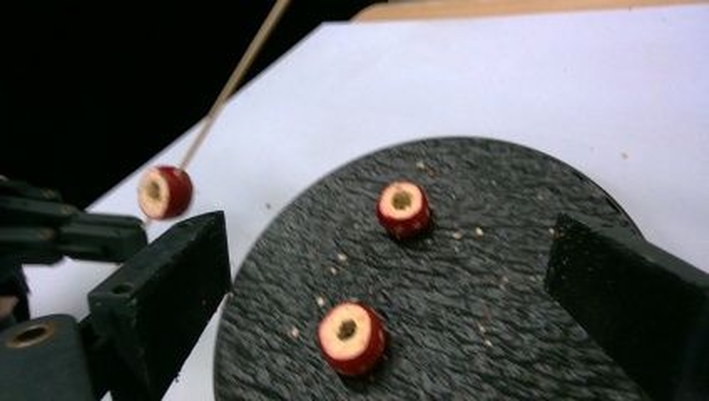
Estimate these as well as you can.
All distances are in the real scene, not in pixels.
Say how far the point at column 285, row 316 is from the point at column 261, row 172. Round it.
17 centimetres
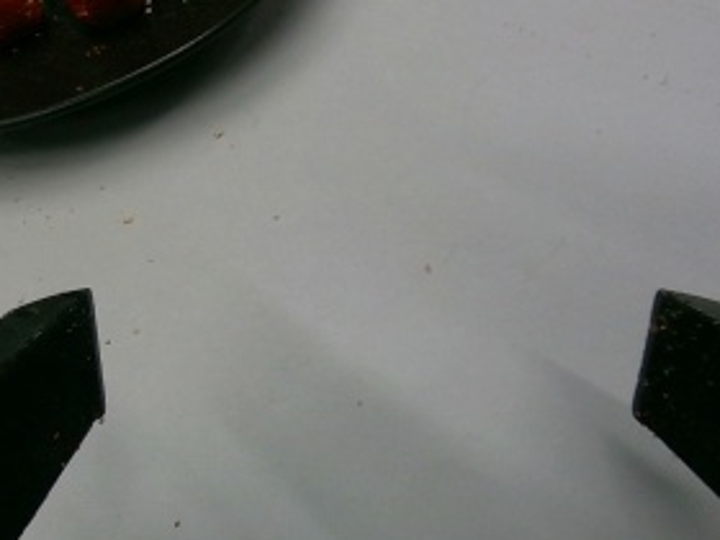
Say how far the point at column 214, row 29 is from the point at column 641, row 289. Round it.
13 centimetres
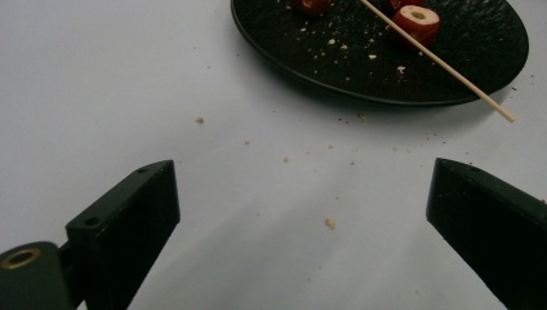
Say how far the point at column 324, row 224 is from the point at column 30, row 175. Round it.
15 centimetres
